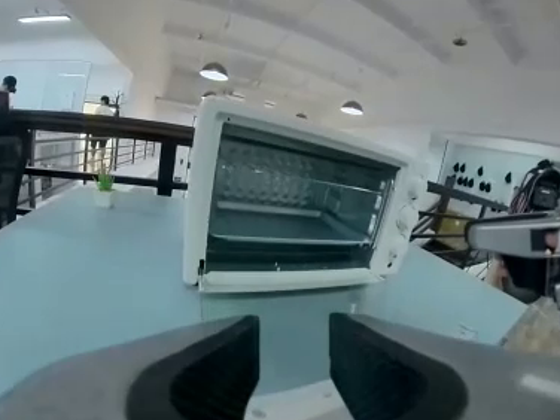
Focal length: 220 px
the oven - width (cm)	24.6
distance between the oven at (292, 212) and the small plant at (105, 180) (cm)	51.8
